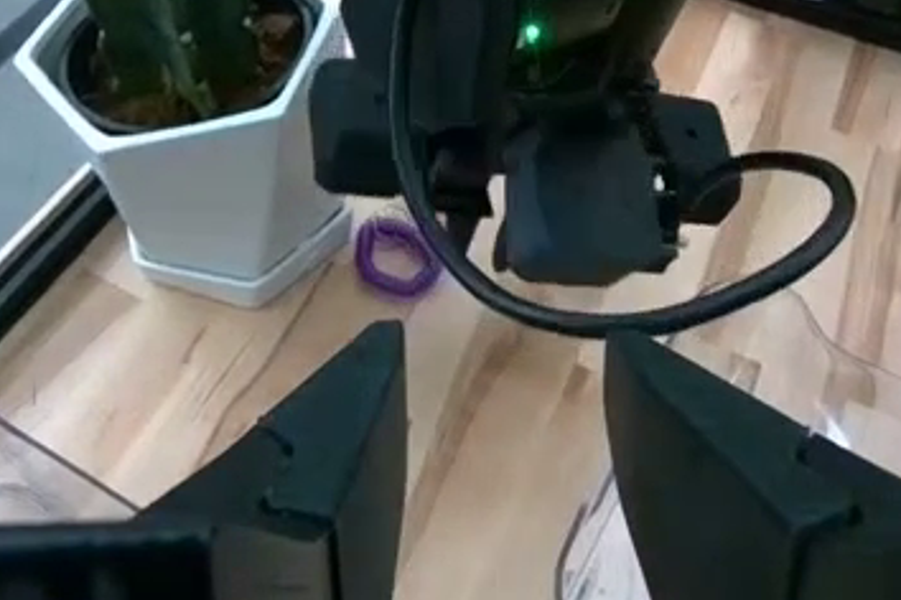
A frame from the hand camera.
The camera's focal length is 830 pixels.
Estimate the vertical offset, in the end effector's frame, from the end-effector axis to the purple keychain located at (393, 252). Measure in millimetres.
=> 120 millimetres down
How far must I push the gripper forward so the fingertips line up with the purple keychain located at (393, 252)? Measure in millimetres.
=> 333 millimetres
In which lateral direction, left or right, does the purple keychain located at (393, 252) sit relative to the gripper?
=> left
